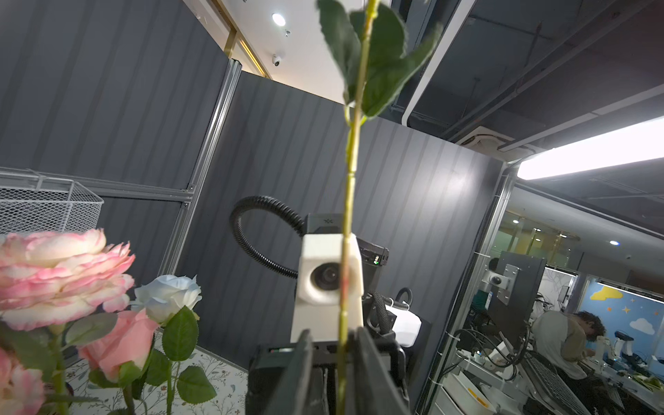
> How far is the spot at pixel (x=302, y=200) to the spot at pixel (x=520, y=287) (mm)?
707 mm
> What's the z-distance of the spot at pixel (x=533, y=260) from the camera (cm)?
63.9 cm
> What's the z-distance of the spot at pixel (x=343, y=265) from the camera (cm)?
10.7 cm
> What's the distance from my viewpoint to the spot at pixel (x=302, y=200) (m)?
0.836 m
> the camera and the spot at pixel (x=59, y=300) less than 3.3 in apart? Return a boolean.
false
